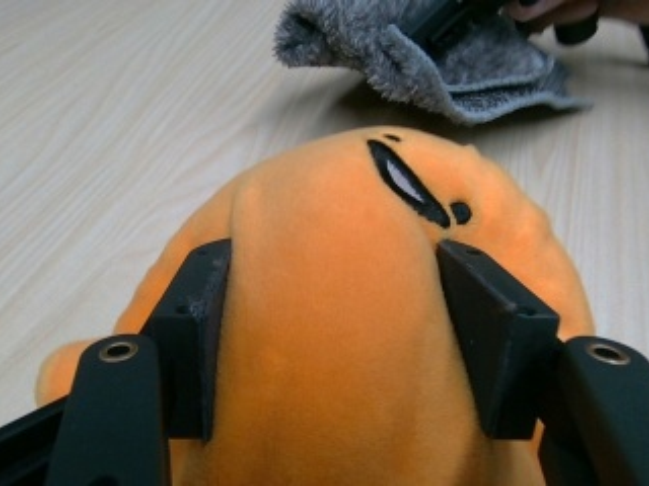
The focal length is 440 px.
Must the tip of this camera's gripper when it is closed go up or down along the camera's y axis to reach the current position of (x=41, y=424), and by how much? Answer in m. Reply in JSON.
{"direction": "down", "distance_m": 0.018}

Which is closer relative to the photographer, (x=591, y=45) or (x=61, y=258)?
(x=61, y=258)

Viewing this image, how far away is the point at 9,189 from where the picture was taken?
243 millimetres

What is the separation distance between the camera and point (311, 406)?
0.271 ft

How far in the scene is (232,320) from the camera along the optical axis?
8.8 cm

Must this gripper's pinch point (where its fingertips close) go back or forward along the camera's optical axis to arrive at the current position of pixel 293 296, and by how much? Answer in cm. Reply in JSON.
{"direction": "back", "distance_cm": 2.4}

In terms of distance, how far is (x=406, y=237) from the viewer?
0.099 meters

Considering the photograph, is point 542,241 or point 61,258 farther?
point 61,258

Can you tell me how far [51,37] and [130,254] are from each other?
0.276m

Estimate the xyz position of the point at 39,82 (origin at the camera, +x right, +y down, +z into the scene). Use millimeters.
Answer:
(-216, -122, 317)

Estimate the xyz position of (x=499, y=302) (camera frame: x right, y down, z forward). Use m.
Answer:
(0.030, 0.010, 0.078)

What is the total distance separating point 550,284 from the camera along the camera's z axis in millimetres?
136

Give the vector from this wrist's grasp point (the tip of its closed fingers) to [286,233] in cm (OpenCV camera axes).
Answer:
(-1.0, -1.0, -1.8)

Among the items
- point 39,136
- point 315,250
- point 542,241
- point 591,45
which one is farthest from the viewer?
point 591,45

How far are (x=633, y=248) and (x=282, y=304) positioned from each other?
199mm

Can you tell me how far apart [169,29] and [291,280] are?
358 millimetres

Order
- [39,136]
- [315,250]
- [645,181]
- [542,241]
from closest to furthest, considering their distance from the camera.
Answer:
1. [315,250]
2. [542,241]
3. [645,181]
4. [39,136]

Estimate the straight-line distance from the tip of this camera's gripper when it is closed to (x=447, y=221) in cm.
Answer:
3.9

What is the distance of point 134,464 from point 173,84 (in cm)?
31.3

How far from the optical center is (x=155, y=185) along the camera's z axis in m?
0.244

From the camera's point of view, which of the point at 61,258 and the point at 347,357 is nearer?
the point at 347,357

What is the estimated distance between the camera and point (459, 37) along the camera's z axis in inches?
10.00

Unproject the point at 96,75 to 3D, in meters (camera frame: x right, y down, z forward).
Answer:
(-0.173, -0.127, 0.321)

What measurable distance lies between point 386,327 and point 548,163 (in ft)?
0.691

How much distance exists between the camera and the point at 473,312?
3.38 inches

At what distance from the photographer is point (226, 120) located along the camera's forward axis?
0.283 m

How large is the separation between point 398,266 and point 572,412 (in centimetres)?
4.0
